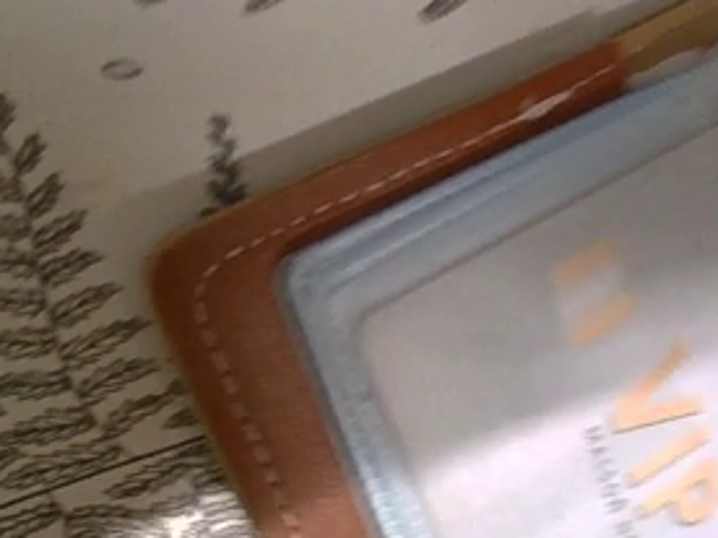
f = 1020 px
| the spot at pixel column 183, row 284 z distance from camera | 4 in |
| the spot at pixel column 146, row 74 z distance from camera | 4 in |
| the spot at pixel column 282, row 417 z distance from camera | 4 in |
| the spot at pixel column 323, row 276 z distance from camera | 4 in |
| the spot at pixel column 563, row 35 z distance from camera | 4 in |
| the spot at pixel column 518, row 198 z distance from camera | 4 in |
